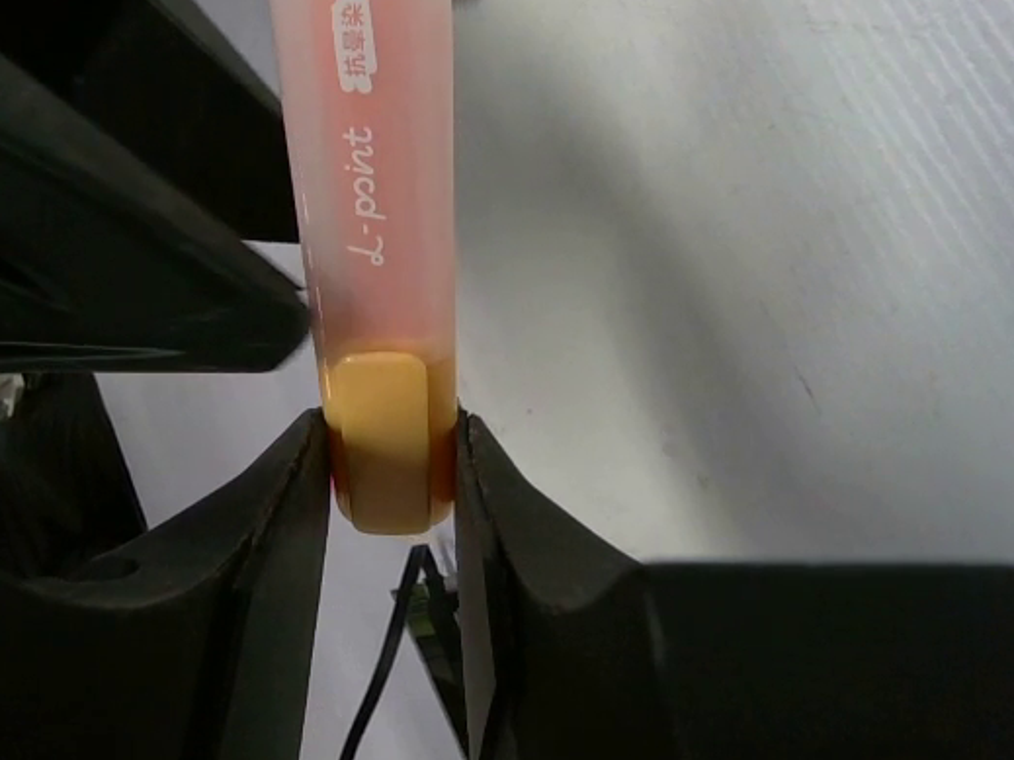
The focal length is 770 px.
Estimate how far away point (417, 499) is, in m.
0.136
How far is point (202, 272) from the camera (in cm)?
10.3
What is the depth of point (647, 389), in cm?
27.0
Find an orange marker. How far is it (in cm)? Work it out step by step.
Location: (366, 157)
Edges: (295, 206), (454, 185)
Span in pixels = sqrt((454 - 295)**2 + (206 - 185)**2) = 160 px
Real span ~ 2.3 cm
Depth = focal length * real span / span in pixels = 770 * 2.3 / 160 = 11.1 cm
